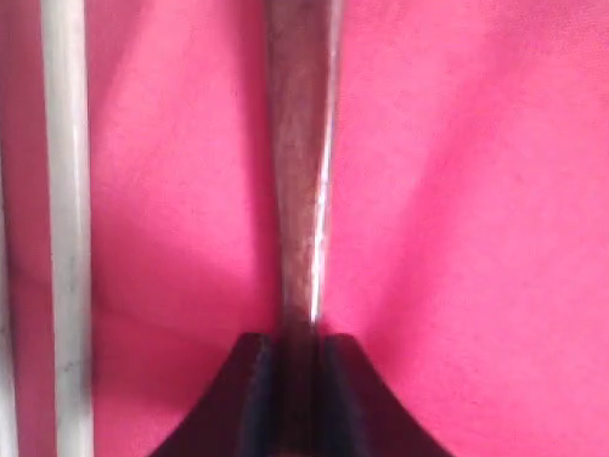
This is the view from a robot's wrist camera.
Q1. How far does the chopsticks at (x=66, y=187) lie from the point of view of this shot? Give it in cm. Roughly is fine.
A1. Maybe 11 centimeters.

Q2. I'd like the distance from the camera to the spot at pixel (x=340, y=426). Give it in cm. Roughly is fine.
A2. 9 centimeters.

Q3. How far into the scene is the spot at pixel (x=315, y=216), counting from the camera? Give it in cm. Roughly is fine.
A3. Its depth is about 11 centimeters.

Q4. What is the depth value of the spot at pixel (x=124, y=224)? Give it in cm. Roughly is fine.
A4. Estimated at 12 centimeters.

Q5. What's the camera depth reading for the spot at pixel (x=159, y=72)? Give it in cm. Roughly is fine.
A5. Its depth is about 11 centimeters.

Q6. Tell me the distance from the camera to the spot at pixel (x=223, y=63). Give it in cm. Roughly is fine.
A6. Its depth is about 11 centimeters.

